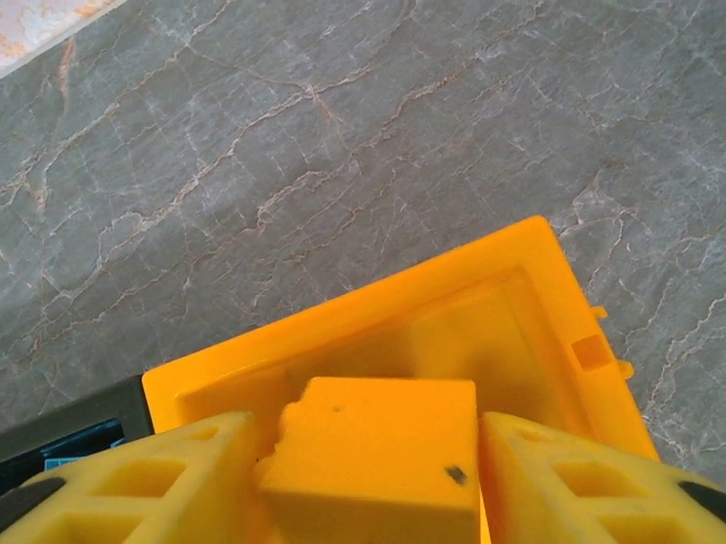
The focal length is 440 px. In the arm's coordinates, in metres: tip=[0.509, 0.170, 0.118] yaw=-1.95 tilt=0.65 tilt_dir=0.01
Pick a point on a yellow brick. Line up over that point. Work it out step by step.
Yellow brick: at (374, 448)
Where the gripper would land: (369, 434)
Error right in the image ≈ 0.006 m
Error up in the image ≈ 0.001 m
Image right, in the arm's axes = (cos(yaw), sin(yaw)) = (cos(-1.95), sin(-1.95)) = (-0.370, -0.929)
Image up, in the arm's axes = (-sin(yaw), cos(yaw)) = (0.929, -0.370)
Move = error right · image right + error up · image up = 0.006 · (-0.370, -0.929) + 0.001 · (0.929, -0.370) = (-0.001, -0.006) m
New position = tip + move = (0.509, 0.170) + (-0.001, -0.006) = (0.508, 0.164) m
Distance to move = √((-0.001)² + (-0.006)²) = 0.006 m
Lined up already (within 0.02 m)? 0.006 < 0.02, so yes
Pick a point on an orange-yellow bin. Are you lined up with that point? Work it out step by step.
Orange-yellow bin: at (374, 299)
Where the gripper would land: (369, 434)
Error right in the image ≈ -0.003 m
Error up in the image ≈ 0.030 m
Image right, in the arm's axes = (cos(yaw), sin(yaw)) = (cos(-1.95), sin(-1.95)) = (-0.370, -0.929)
Image up, in the arm's axes = (-sin(yaw), cos(yaw)) = (0.929, -0.370)
Move = error right · image right + error up · image up = -0.003 · (-0.370, -0.929) + 0.030 · (0.929, -0.370) = (0.029, -0.008) m
New position = tip + move = (0.509, 0.170) + (0.029, -0.008) = (0.538, 0.162) m
Distance to move = √(0.029² + (-0.008)²) = 0.030 m
Lined up (within 0.02 m)? 0.030 ≥ 0.02, so no
